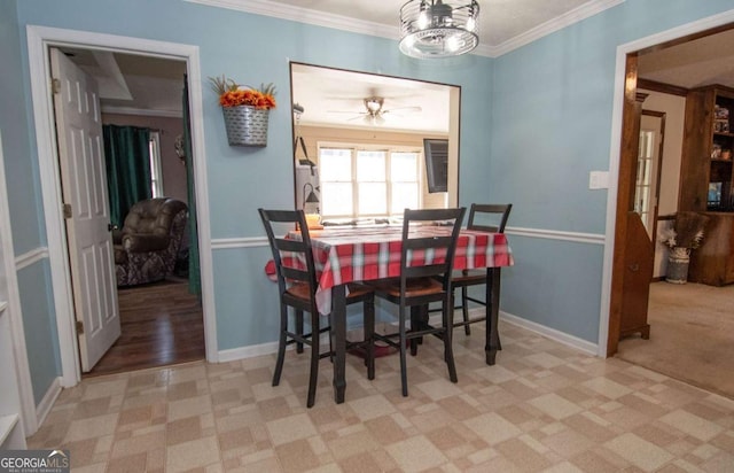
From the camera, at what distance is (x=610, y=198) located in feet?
8.15

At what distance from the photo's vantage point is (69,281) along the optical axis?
2.26m

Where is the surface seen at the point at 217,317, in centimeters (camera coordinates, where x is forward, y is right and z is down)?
(257, -100, 54)

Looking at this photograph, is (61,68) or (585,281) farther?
(585,281)

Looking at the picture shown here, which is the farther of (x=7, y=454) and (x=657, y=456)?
(x=657, y=456)

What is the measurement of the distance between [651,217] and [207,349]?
16.2 feet

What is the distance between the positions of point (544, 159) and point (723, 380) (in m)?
1.75

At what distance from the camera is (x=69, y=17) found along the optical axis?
209 centimetres

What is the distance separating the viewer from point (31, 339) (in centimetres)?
193

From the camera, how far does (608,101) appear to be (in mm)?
2479

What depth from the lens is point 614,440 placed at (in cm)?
172

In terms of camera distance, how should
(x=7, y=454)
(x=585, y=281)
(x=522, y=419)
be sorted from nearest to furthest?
(x=7, y=454) → (x=522, y=419) → (x=585, y=281)

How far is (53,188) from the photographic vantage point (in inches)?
84.7

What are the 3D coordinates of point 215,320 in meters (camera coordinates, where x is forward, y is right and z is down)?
(2.57, -1.01, 0.56)

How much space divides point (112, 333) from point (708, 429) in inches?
144

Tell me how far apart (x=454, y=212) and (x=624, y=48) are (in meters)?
1.55

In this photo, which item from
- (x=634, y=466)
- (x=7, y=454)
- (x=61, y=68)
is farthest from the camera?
(x=61, y=68)

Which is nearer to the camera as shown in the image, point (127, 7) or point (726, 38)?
point (127, 7)

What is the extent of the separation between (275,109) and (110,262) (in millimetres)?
1737

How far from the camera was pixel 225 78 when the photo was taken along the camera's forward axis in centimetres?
243

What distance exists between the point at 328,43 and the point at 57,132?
1756 mm

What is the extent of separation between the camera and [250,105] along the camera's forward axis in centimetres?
236

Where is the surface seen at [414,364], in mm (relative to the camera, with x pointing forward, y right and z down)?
(2504, 310, 832)
